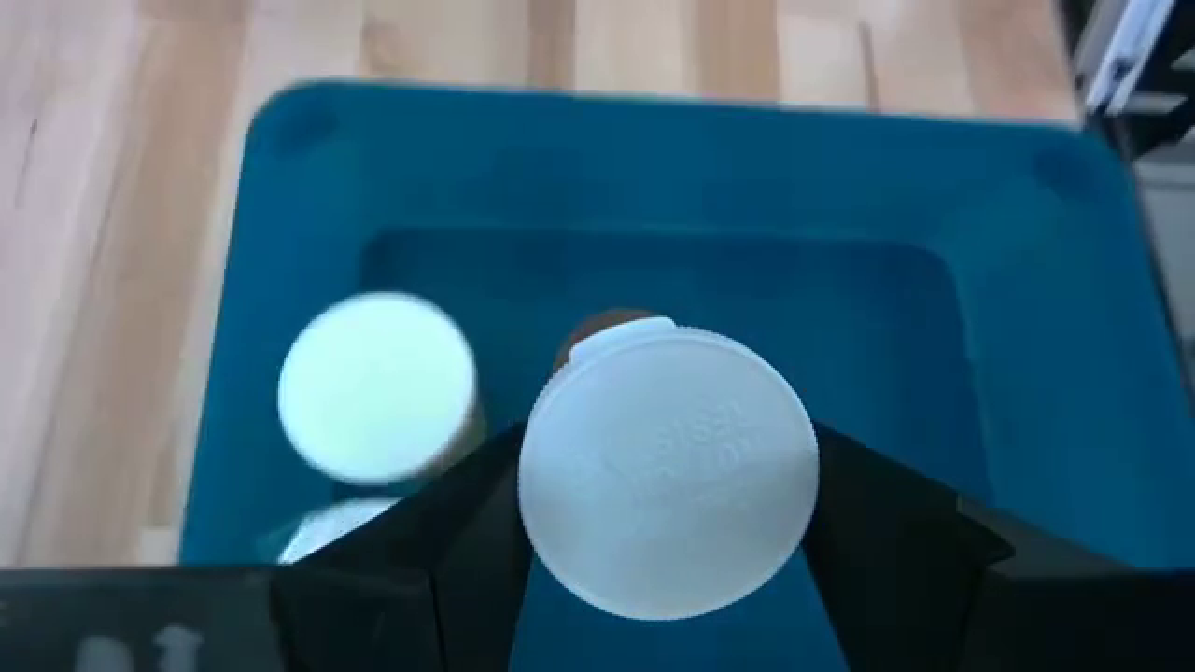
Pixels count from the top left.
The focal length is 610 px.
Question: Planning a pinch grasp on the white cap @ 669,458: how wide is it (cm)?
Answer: I'd say 4.4 centimeters.

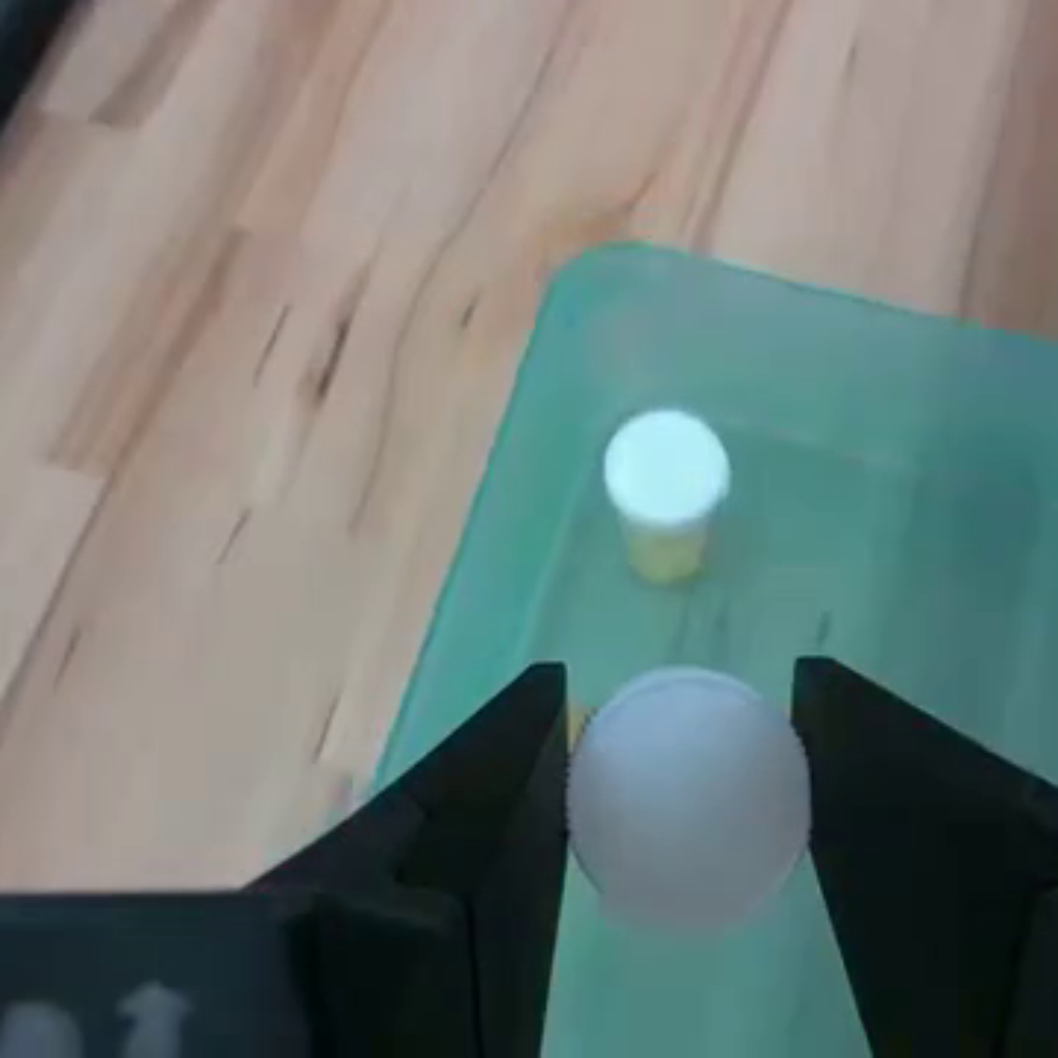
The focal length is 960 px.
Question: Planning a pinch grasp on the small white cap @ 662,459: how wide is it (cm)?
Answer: I'd say 2.6 centimeters.

